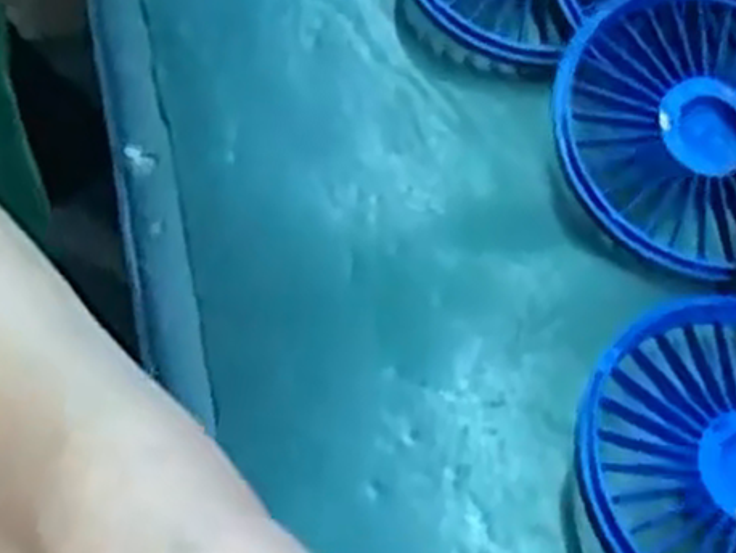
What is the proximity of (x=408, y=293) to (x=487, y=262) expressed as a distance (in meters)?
0.02

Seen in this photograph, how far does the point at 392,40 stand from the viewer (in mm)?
379

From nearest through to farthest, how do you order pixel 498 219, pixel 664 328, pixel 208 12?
pixel 664 328
pixel 498 219
pixel 208 12

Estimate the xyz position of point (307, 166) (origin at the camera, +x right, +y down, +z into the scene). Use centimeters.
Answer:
(-1.7, -3.2, 35.6)

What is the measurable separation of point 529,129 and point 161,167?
105mm

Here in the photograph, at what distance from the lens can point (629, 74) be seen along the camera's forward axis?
1.122ft

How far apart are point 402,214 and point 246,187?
4.5 centimetres

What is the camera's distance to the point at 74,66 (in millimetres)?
1229

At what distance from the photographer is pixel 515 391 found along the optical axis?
31.9 cm

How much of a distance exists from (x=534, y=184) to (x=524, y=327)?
0.144ft

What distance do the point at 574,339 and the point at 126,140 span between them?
142 millimetres

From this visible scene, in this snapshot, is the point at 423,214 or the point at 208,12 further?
the point at 208,12

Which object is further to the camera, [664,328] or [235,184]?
[235,184]

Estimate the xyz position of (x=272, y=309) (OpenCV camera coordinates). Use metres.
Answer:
(-0.024, 0.008, 0.333)

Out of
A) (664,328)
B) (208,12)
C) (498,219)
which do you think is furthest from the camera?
(208,12)

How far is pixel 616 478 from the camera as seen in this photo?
0.29 m

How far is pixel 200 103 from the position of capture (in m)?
0.37

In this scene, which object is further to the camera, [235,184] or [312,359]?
[235,184]

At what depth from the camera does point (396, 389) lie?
31.8 centimetres

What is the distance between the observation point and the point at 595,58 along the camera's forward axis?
0.34 meters

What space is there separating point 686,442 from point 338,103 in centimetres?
14.6

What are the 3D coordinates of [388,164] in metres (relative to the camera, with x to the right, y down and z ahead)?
(0.006, -0.032, 0.355)

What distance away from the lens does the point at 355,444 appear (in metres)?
0.31
